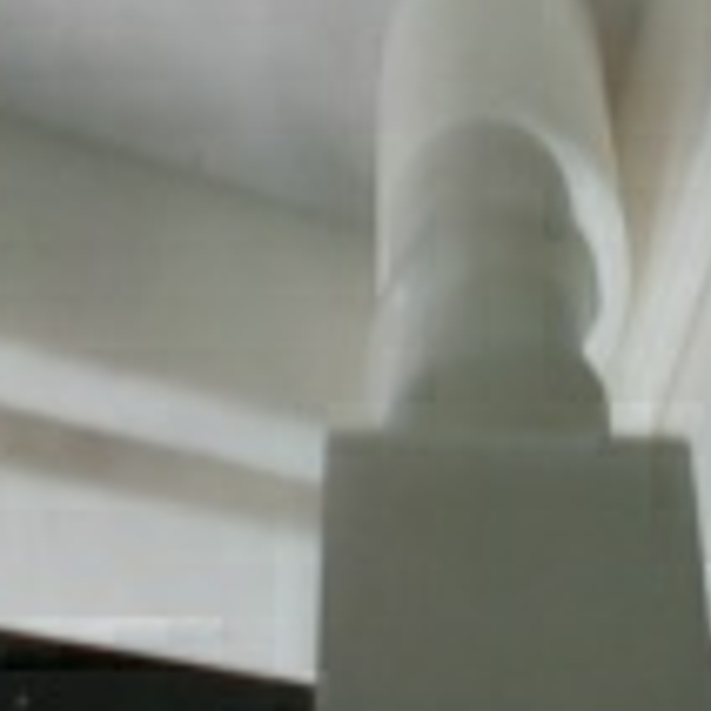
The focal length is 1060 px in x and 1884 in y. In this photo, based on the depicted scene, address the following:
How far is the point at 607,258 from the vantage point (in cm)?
13.4

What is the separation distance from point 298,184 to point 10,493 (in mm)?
48

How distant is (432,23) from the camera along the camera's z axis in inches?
5.54

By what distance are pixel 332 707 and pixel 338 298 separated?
3.35 inches

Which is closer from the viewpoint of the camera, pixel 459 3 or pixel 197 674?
pixel 459 3

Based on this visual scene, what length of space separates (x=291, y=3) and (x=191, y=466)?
1.56 inches

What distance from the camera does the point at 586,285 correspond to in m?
0.10

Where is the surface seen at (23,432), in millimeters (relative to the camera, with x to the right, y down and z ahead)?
(-45, 6, 150)

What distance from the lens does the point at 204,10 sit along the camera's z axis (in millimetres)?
151

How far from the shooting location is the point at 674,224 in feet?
0.44

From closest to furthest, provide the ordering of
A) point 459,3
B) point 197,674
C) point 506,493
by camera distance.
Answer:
point 506,493
point 459,3
point 197,674

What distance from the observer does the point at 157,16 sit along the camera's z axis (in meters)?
0.15

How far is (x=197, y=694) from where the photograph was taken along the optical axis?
8.62 inches

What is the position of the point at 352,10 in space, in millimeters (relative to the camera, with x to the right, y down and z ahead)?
(0, -28, 151)

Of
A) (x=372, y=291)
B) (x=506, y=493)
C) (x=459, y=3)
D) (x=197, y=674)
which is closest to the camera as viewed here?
(x=506, y=493)

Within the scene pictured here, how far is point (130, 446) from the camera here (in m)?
0.15

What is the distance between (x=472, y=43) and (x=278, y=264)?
39 millimetres

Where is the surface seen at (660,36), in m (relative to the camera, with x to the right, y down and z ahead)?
(0.042, -0.025, 0.142)

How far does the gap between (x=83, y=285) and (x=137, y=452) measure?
1.5 cm

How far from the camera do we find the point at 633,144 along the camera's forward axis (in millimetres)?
148

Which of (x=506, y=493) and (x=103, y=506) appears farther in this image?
(x=103, y=506)

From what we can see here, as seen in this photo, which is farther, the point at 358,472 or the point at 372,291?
the point at 372,291

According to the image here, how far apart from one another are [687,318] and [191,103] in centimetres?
7.3
